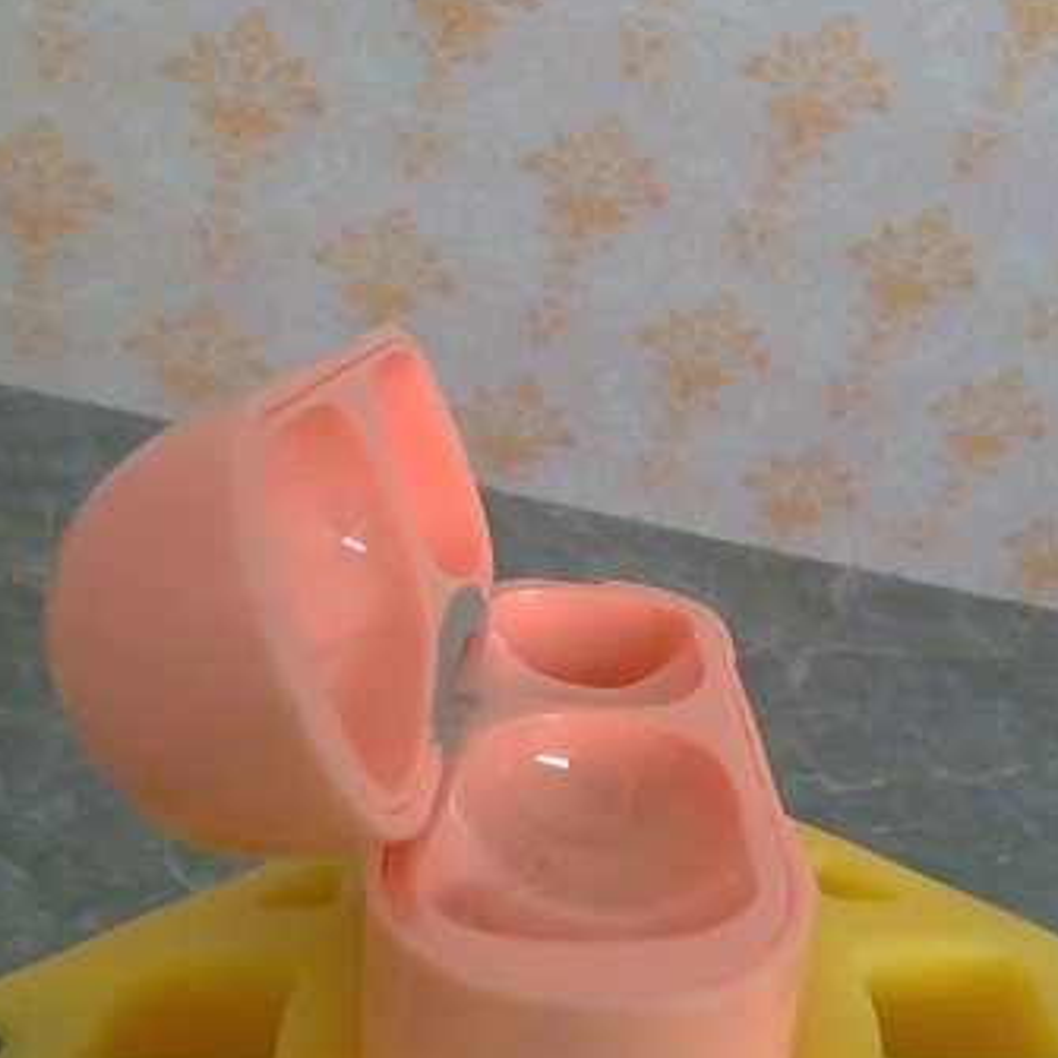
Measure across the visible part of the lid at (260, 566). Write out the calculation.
Physical span ≈ 2.4 cm
Endpoints: (193, 419), (387, 841)
Span in pixels = √((387 - 193)² + (841 - 419)²) = 464 px
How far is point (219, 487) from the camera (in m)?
0.06
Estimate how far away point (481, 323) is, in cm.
53.9
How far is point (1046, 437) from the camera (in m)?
0.59
